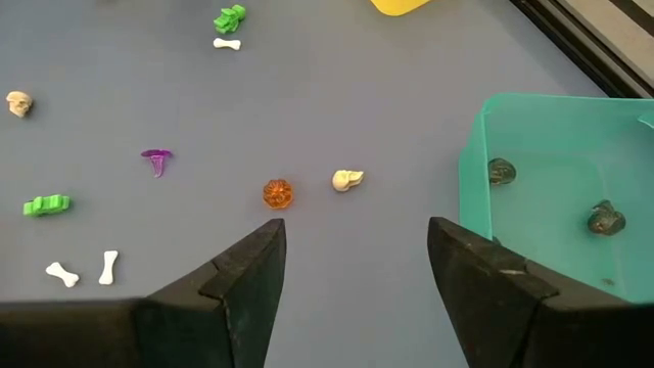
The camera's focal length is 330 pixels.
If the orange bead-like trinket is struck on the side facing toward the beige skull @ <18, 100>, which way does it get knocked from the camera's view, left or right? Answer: Right
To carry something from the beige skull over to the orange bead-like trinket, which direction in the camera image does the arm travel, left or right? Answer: Right
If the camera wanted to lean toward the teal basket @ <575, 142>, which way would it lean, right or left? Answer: Right
